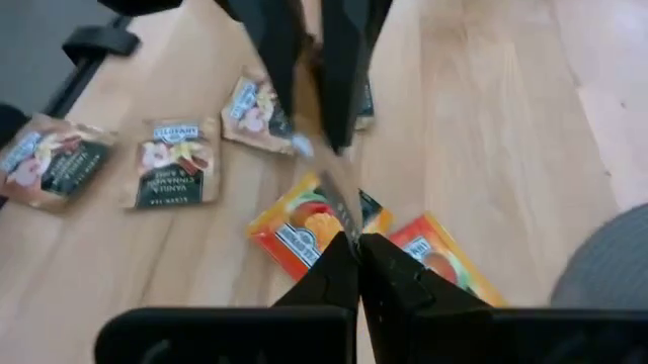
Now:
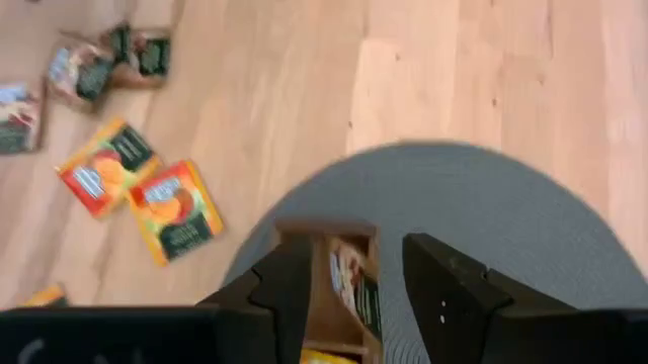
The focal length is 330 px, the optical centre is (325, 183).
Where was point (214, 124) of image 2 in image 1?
[446, 173]
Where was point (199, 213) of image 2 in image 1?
[468, 288]
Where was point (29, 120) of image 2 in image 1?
[204, 165]
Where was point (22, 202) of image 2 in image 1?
[195, 277]
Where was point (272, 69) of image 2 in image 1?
[494, 115]
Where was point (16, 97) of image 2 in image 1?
[186, 136]
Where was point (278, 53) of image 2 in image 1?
[494, 99]
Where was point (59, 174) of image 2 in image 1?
[250, 235]
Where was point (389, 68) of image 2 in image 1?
[620, 117]
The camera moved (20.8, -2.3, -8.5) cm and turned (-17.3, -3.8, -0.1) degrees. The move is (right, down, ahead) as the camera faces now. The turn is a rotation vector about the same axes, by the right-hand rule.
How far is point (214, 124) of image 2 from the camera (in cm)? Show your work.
In image 1: (446, 173)
Lens distortion: small
Without the rotation = (446, 173) rotated by (17.3, 3.8, 0.1) degrees = (480, 68)
Shift in x = 480 - 214 = 266 px
Pixels from centre = 480 - 325 = 155 px
Depth = (focal length * move right - pixels from centre * move ahead) / shift = (330 * 20.8 - 155 * (-8.5)) / 266 = (6864 - (-1317.5)) / 266 = 8181.5 / 266 = 30.8 cm
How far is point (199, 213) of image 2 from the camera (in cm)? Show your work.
In image 1: (468, 288)
Lens distortion: small
Without the rotation = (468, 288) rotated by (17.3, 3.8, 0.1) degrees = (487, 187)
Shift in x = 487 - 199 = 288 px
Pixels from centre = 487 - 325 = 162 px
Depth = (focal length * move right - pixels from centre * move ahead) / shift = (330 * 20.8 - 162 * (-8.5)) / 288 = (6864 - (-1377)) / 288 = 8241 / 288 = 28.6 cm
